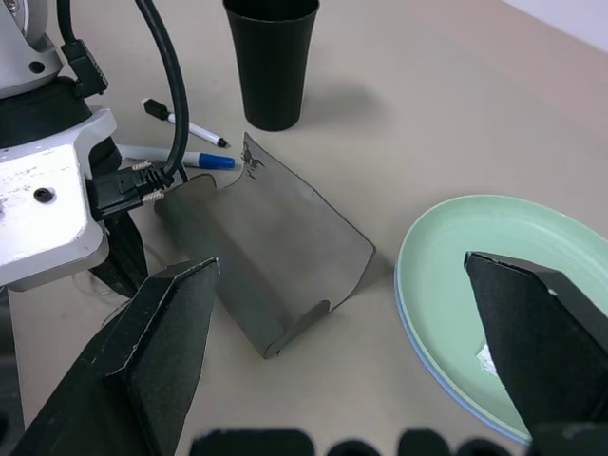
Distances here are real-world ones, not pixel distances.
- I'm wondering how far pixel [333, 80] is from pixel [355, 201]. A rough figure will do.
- 186 mm
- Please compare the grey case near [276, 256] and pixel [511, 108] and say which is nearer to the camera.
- the grey case near [276, 256]
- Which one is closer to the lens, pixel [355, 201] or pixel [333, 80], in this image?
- pixel [355, 201]
